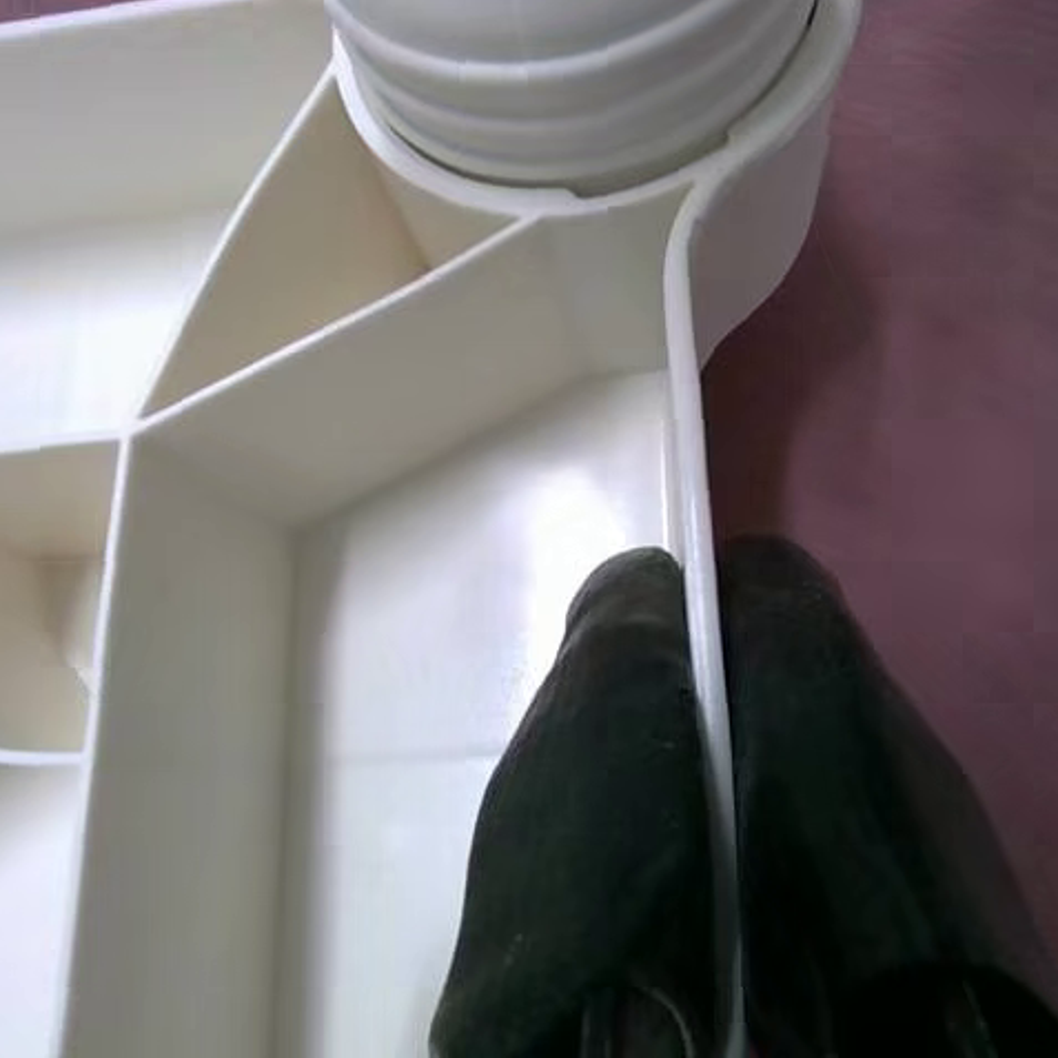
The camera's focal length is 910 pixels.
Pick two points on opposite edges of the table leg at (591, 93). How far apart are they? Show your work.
Physical span ≈ 4.3 cm
Edge pixels: (364, 93), (764, 93)
Span in the image = 764 − 364 = 400 px
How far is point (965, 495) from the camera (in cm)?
12.1
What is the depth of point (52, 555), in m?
0.149
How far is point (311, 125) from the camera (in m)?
0.115
